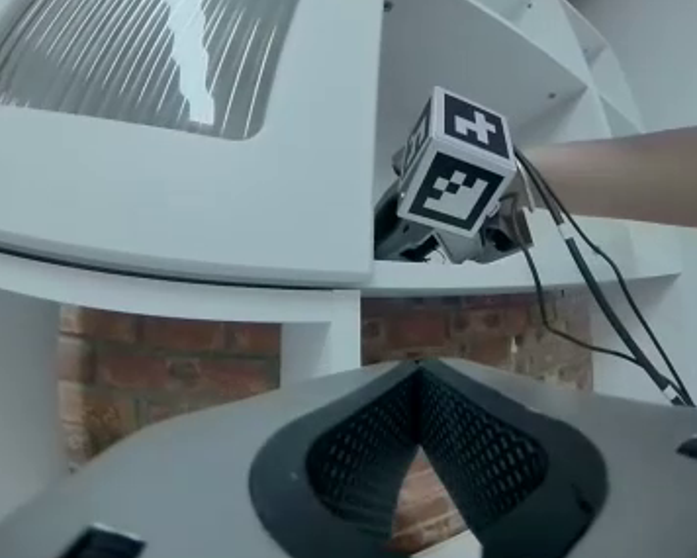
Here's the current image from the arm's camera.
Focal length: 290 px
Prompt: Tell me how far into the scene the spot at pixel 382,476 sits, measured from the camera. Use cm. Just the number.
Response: 9.3

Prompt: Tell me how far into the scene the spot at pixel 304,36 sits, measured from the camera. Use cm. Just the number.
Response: 14.1

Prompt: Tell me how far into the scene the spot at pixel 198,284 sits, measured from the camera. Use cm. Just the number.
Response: 13.3

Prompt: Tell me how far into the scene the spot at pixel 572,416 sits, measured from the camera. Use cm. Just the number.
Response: 6.2

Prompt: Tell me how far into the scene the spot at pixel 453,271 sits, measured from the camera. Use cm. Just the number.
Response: 18.2

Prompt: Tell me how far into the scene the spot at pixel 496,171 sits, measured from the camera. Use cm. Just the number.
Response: 16.2

